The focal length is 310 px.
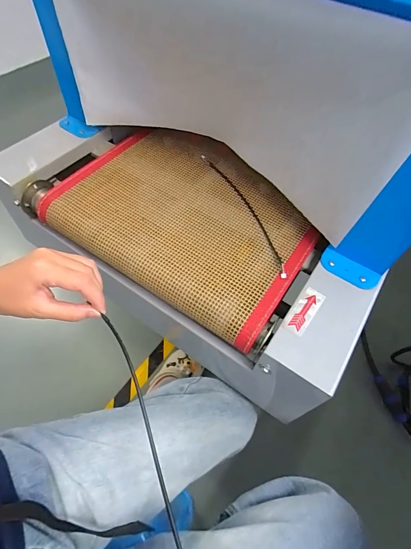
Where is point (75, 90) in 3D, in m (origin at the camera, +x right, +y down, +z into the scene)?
(-0.231, -0.327, 0.558)

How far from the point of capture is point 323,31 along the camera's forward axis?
26.7 centimetres

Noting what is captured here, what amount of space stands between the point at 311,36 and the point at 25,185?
0.450 metres

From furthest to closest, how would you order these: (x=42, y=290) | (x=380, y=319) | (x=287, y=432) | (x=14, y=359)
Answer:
(x=380, y=319), (x=14, y=359), (x=287, y=432), (x=42, y=290)

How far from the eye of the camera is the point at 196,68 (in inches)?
17.64

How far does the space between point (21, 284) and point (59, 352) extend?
76.2 cm

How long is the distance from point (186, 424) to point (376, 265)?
1.125 feet

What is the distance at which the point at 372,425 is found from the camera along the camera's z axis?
813 millimetres

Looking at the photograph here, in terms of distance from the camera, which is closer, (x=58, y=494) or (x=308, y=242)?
(x=58, y=494)

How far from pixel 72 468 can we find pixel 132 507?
0.089m

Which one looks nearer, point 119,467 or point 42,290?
point 42,290

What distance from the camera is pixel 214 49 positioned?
0.405 metres

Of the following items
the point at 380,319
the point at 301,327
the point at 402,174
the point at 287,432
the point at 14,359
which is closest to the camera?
the point at 402,174

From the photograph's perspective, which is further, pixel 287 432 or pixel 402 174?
pixel 287 432

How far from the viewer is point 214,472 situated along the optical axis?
2.523 ft

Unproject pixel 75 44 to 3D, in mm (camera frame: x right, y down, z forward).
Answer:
(-210, -370, 504)

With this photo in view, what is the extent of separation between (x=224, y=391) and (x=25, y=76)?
200.8 cm

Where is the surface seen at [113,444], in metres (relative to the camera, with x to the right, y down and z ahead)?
(-0.115, 0.212, 0.392)

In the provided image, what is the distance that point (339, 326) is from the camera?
1.279 feet

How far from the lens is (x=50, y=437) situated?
376mm

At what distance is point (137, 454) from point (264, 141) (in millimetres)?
471

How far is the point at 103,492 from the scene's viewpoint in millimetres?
364

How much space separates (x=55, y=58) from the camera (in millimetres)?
555
